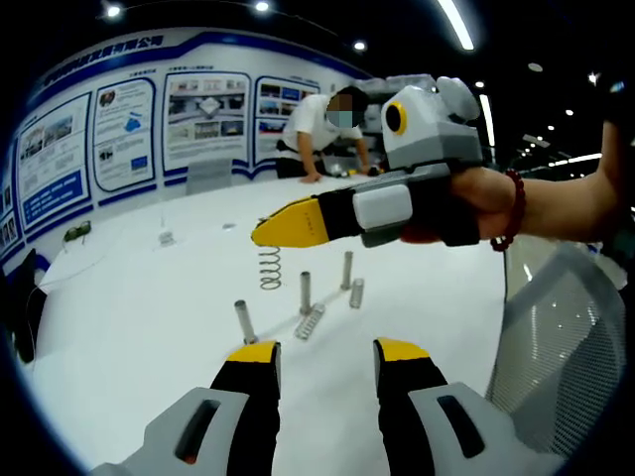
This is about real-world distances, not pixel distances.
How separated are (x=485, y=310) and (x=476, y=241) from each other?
0.187 metres

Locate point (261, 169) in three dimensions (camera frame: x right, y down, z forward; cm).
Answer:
(-72.6, -87.7, 230.7)

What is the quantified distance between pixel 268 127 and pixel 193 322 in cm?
245.1

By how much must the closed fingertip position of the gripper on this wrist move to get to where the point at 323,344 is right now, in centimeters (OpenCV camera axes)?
(-0.2, 5.2, 9.5)

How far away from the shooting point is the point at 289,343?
210mm

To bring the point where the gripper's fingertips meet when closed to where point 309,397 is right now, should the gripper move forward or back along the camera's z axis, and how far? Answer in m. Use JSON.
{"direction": "forward", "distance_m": 0.037}

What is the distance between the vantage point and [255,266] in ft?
1.147

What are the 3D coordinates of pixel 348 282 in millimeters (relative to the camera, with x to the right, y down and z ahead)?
(38, 57, 301)

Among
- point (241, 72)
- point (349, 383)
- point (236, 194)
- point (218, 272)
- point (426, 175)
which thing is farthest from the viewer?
point (241, 72)

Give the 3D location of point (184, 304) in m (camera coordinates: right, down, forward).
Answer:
(-0.197, 0.088, 0.242)

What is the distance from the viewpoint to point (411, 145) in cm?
13.4

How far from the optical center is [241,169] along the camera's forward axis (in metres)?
2.129

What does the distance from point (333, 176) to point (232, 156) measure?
4.315ft

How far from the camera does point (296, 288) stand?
0.301 m

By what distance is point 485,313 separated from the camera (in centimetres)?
23.7

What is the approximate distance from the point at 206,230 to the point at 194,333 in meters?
0.345

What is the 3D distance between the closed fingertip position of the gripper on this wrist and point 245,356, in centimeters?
5.0

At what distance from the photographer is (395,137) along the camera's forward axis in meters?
0.148

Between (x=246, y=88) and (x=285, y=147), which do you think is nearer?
(x=285, y=147)

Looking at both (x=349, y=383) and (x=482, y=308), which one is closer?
(x=349, y=383)

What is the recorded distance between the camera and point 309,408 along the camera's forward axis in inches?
5.57

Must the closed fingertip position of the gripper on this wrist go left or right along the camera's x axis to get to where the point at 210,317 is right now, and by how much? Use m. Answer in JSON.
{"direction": "left", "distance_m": 0.147}

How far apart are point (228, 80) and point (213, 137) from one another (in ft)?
2.175

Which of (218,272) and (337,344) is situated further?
(218,272)

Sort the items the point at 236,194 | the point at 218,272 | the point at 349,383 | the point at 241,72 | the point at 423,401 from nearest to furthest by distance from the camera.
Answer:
the point at 423,401 < the point at 349,383 < the point at 218,272 < the point at 236,194 < the point at 241,72

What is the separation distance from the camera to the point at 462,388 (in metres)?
0.049

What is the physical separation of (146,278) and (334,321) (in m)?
0.341
